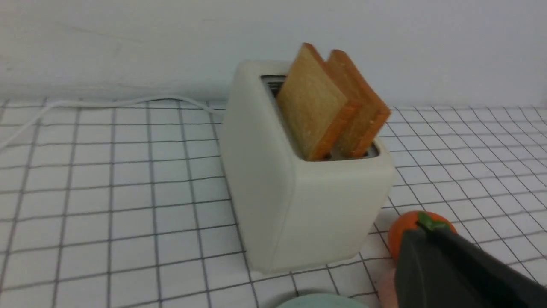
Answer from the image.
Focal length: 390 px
Please report the distance between the lens and the bread machine at column 299, row 192. Answer in a sentence. -> It's about 318 mm away.
Estimate depth: the spot at column 127, row 148. Answer in a sentence. -> I'd say 523 mm.
How far is the spot at column 530, row 66 from me, looking through this camera? Tell me briefly. -> Looks like 766 mm.
What's the distance between the spot at column 36, row 105 and the bread machine at column 299, row 192? Tell me briefly. -> 438 mm or so.
